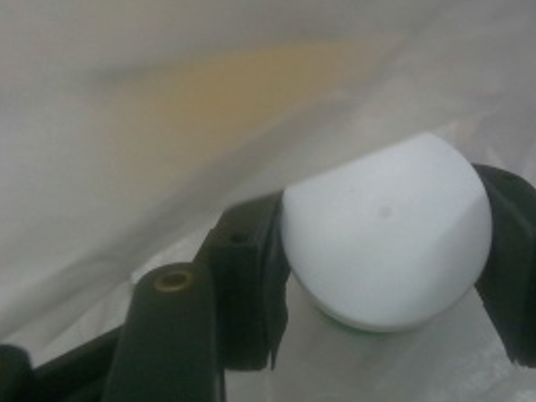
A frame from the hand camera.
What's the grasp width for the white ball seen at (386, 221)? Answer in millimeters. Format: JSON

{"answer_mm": 36}

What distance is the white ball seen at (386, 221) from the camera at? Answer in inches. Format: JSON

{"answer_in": 3.2}

